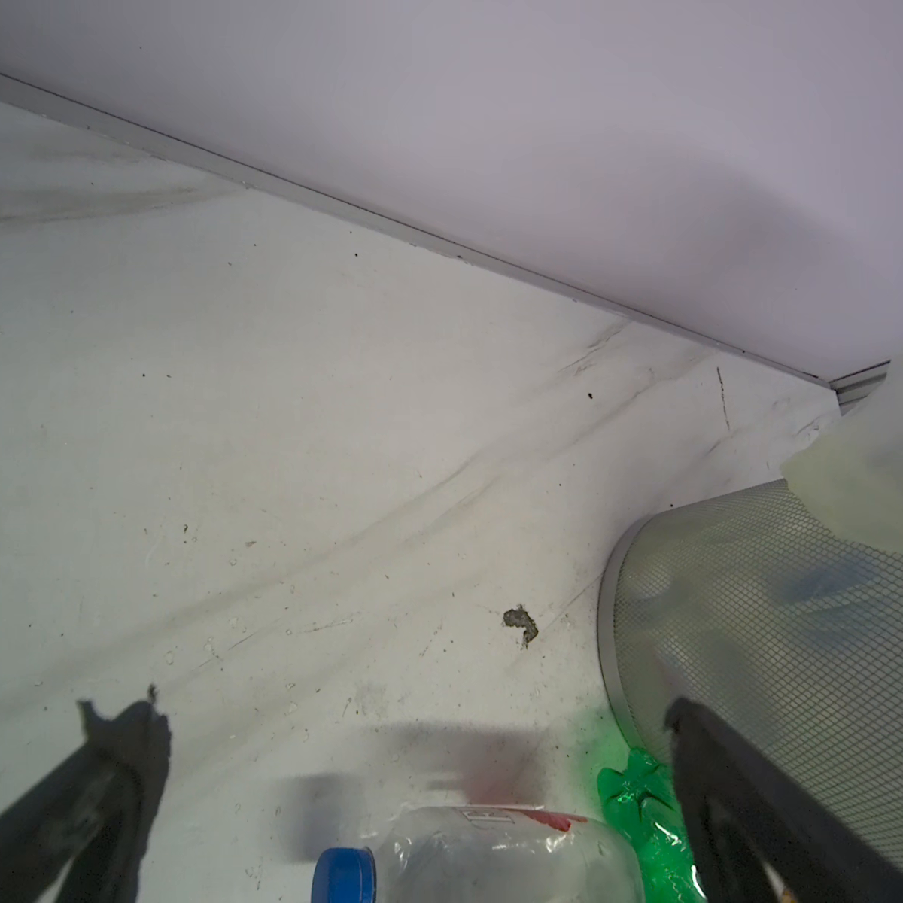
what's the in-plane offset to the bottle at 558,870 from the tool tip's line Right: 7.1 cm, down: 22.2 cm
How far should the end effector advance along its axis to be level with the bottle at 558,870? Around 8.2 cm
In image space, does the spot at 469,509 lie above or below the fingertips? Above
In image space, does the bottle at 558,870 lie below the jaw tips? Yes
